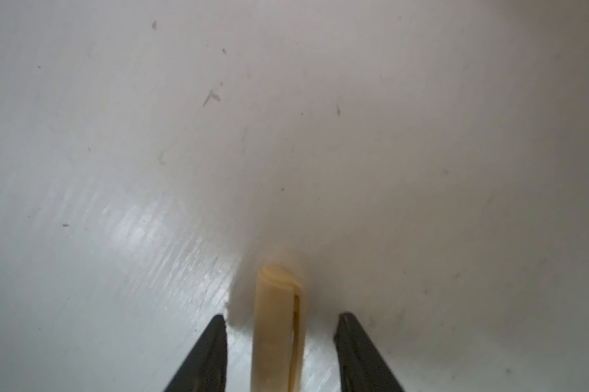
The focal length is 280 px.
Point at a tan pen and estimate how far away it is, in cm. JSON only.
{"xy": [279, 326], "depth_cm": 9.3}
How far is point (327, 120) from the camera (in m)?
0.088
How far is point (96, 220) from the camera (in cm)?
10.0
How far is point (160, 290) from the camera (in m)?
0.102
